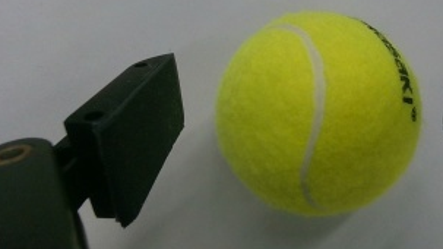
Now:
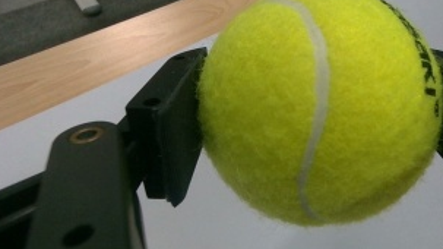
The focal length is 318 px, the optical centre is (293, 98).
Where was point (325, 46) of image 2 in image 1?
moved
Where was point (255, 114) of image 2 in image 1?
moved
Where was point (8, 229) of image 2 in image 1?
on the gripper
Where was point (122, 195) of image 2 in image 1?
on the gripper
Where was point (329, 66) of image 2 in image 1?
moved
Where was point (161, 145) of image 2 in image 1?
on the gripper
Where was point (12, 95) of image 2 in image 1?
out of view
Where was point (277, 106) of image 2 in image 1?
moved
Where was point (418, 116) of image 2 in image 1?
moved
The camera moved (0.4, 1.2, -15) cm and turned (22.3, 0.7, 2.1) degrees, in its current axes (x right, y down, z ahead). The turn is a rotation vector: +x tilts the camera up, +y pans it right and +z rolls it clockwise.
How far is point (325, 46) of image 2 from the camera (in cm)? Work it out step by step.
Match in image 1: it moved, so can't triangulate
Depth by eye: about 7.5 cm
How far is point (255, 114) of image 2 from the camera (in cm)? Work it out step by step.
Match in image 1: it moved, so can't triangulate
Depth by eye: about 7.8 cm
